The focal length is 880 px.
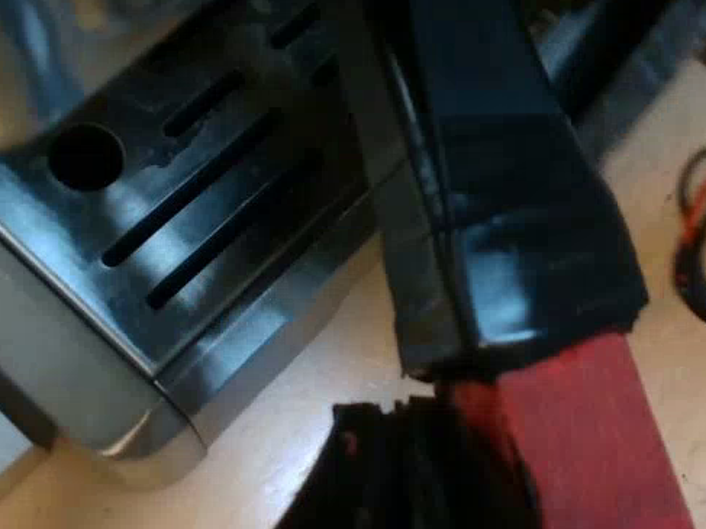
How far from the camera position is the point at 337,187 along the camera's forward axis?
0.817ft

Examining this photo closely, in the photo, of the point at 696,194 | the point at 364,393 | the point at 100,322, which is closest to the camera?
the point at 100,322

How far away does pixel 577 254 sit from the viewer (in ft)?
0.372

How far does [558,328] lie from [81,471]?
19.8 cm

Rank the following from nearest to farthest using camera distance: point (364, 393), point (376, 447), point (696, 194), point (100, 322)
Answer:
1. point (376, 447)
2. point (100, 322)
3. point (364, 393)
4. point (696, 194)

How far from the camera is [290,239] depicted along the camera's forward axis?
0.242m

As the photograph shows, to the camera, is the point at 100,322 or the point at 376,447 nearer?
the point at 376,447

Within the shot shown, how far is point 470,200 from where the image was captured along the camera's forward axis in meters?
0.112

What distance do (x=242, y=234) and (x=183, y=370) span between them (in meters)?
0.040

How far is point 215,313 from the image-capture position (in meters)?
0.231

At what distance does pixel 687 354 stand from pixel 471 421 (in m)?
0.248

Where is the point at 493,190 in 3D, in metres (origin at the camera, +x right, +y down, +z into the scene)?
(0.018, -0.010, 0.114)

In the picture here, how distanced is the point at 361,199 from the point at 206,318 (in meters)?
0.056

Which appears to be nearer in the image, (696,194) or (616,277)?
(616,277)

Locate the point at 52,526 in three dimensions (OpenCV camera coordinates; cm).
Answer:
(-8.8, 7.7, 26.0)

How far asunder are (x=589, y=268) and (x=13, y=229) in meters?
0.159

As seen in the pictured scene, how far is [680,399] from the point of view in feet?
1.063

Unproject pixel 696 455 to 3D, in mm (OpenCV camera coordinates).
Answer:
(126, 70, 320)

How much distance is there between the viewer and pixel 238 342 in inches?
9.15

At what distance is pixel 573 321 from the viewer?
0.109 m

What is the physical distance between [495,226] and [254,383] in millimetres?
153

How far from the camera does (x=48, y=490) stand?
0.860 feet

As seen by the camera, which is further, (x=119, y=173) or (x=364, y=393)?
(x=364, y=393)
